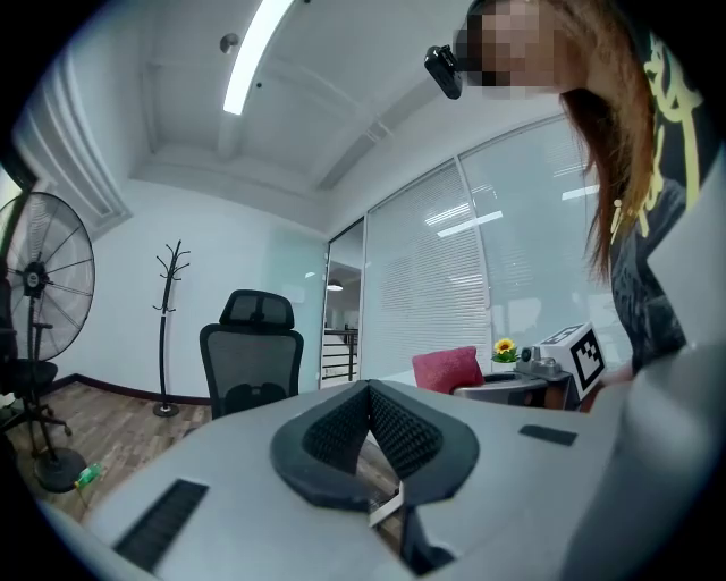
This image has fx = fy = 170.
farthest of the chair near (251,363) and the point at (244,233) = the point at (244,233)
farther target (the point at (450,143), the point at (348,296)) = the point at (348,296)
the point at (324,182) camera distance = 2.62 m
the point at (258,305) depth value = 0.76 m
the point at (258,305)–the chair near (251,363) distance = 0.30 m
